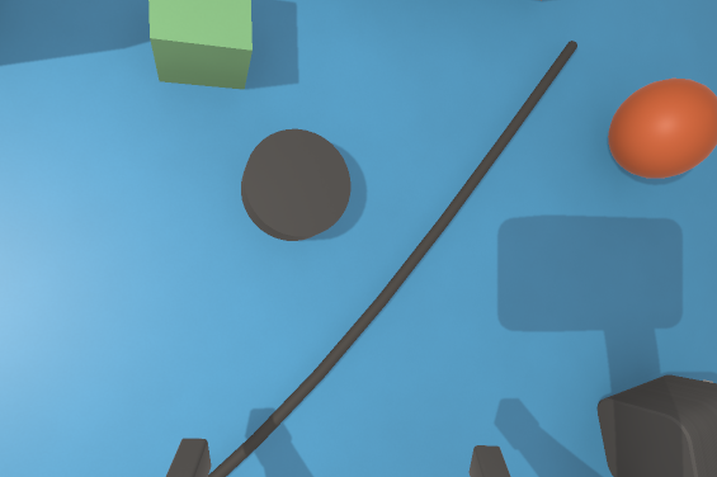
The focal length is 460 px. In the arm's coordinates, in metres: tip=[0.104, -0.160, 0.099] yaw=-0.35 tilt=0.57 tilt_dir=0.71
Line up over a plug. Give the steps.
Plug: at (679, 442)
Going straight down, the gripper lands at: (307, 414)
Gap right in the image ~ 0.140 m
Gap up in the image ~ -0.008 m
Image right, in the arm's axes = (cos(yaw), sin(yaw)) = (cos(-0.35), sin(-0.35)) = (0.939, -0.343)
Image up, in the arm's axes = (-sin(yaw), cos(yaw)) = (0.343, 0.939)
Move = gap right * image right + gap up * image up = 0.140 * (0.939, -0.343) + (-0.008) * (0.343, 0.939) = (0.129, -0.056) m
New position = tip + move = (0.104, -0.160) + (0.129, -0.056) = (0.233, -0.216) m
Length of the move = sqrt(0.129**2 + (-0.056)**2) = 0.141 m
Lined up to begin with (within 0.02 m)? 0.141 >= 0.02, so no
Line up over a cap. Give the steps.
Cap: at (295, 185)
Going straight down, the gripper lands at: (307, 414)
Gap right in the image ~ -0.011 m
Gap up in the image ~ 0.084 m
Image right, in the arm's axes = (cos(yaw), sin(yaw)) = (cos(-0.35), sin(-0.35)) = (0.939, -0.343)
Image up, in the arm's axes = (-sin(yaw), cos(yaw)) = (0.343, 0.939)
Move = gap right * image right + gap up * image up = -0.011 * (0.939, -0.343) + 0.084 * (0.343, 0.939) = (0.018, 0.083) m
New position = tip + move = (0.104, -0.160) + (0.018, 0.083) = (0.122, -0.077) m
Length of the move = sqrt(0.018**2 + 0.083**2) = 0.085 m
Lined up to begin with (within 0.02 m)? 0.085 >= 0.02, so no
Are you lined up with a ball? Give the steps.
Ball: at (666, 128)
Going straight down, the gripper lands at: (307, 414)
Gap right in the image ~ 0.138 m
Gap up in the image ~ 0.117 m
Image right, in the arm's axes = (cos(yaw), sin(yaw)) = (cos(-0.35), sin(-0.35)) = (0.939, -0.343)
Image up, in the arm's axes = (-sin(yaw), cos(yaw)) = (0.343, 0.939)
Move = gap right * image right + gap up * image up = 0.138 * (0.939, -0.343) + 0.117 * (0.343, 0.939) = (0.170, 0.063) m
New position = tip + move = (0.104, -0.160) + (0.170, 0.063) = (0.274, -0.097) m
Length of the move = sqrt(0.170**2 + 0.063**2) = 0.181 m
Lined up (within 0.02 m)? 0.181 >= 0.02, so no
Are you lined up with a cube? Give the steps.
Cube: at (201, 29)
Going straight down, the gripper lands at: (307, 414)
Gap right in the image ~ -0.043 m
Gap up in the image ~ 0.126 m
Image right, in the arm's axes = (cos(yaw), sin(yaw)) = (cos(-0.35), sin(-0.35)) = (0.939, -0.343)
Image up, in the arm's axes = (-sin(yaw), cos(yaw)) = (0.343, 0.939)
Move = gap right * image right + gap up * image up = -0.043 * (0.939, -0.343) + 0.126 * (0.343, 0.939) = (0.003, 0.133) m
New position = tip + move = (0.104, -0.160) + (0.003, 0.133) = (0.107, -0.027) m
Length of the move = sqrt(0.003**2 + 0.133**2) = 0.133 m
Lined up (within 0.02 m)? 0.133 >= 0.02, so no
